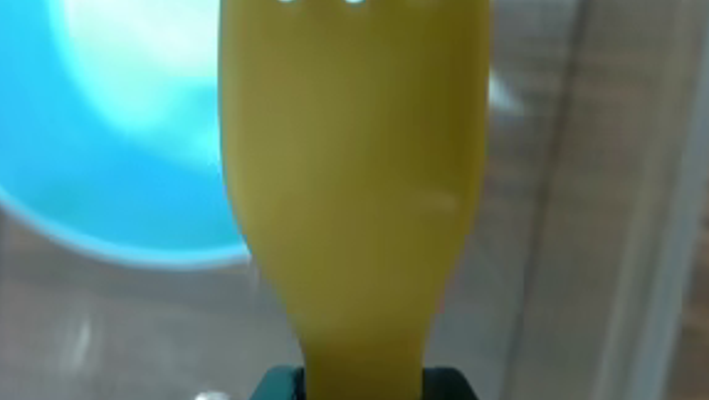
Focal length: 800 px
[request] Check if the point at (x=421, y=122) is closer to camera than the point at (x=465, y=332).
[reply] Yep.
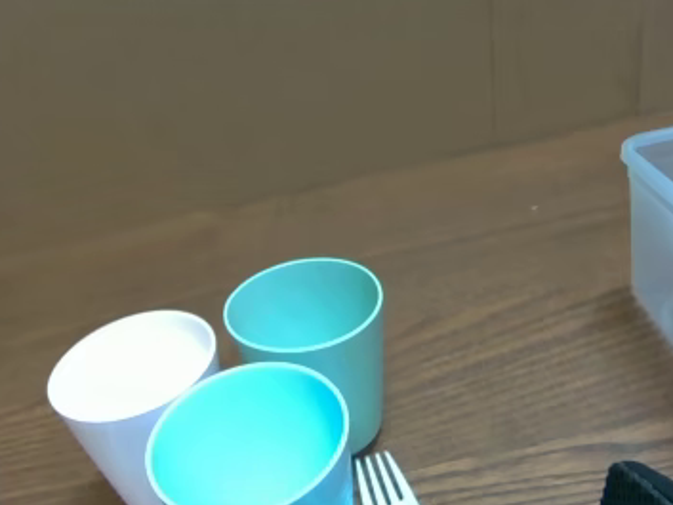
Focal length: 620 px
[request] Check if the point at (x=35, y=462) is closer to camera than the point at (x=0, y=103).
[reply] Yep.
